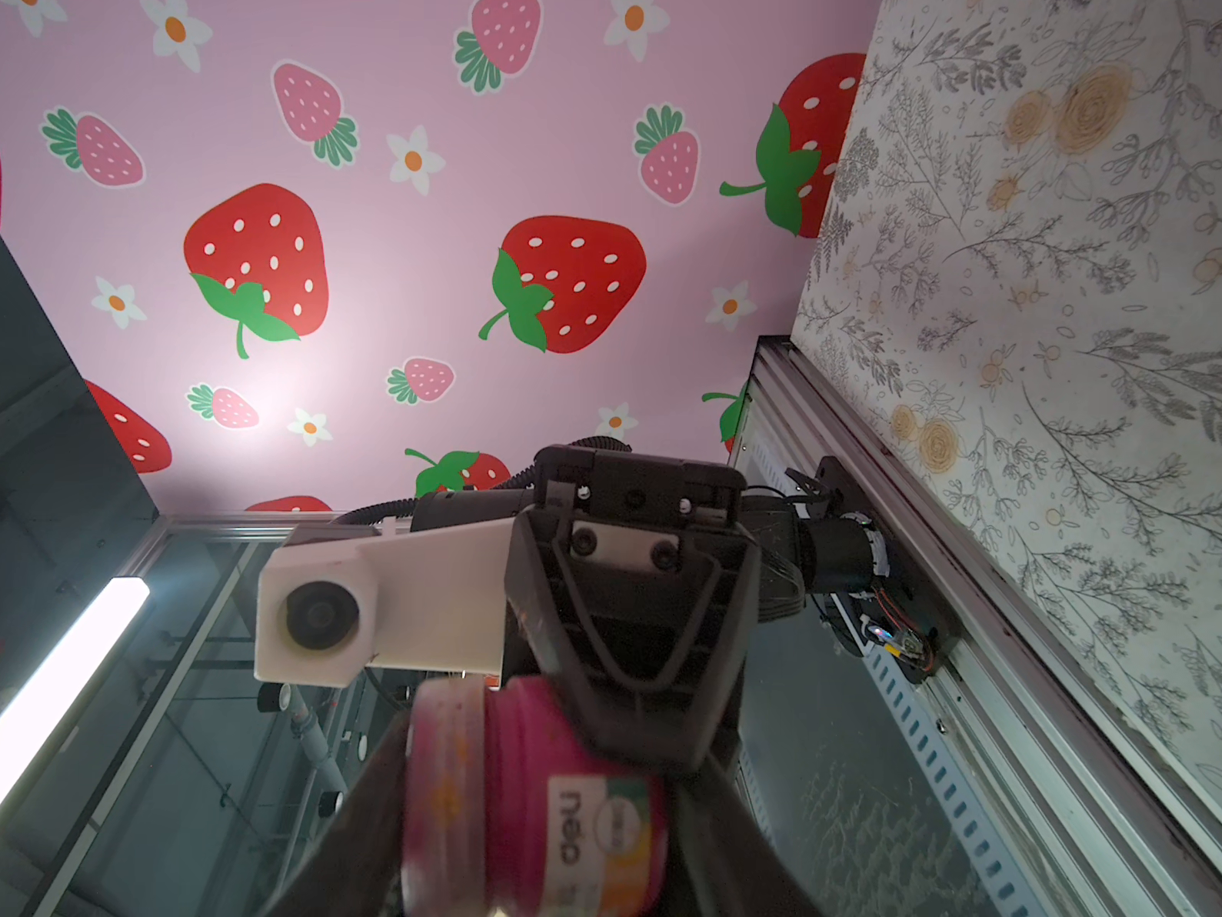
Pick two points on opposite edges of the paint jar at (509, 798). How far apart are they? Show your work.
True span ≈ 3.7 cm
Edge pixels: (406, 798), (666, 798)
Apparent span = 666 - 406 = 260 px
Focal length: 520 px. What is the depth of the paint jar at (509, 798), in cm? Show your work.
Depth = focal length * true span / apparent span = 520 * 3.7 / 260 = 7.4 cm
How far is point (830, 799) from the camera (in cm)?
52.6
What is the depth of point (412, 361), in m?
0.701
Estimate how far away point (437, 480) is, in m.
0.819
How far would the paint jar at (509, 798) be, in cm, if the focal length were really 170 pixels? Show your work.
Depth = focal length * true span / apparent span = 170 * 3.7 / 260 = 2.4 cm
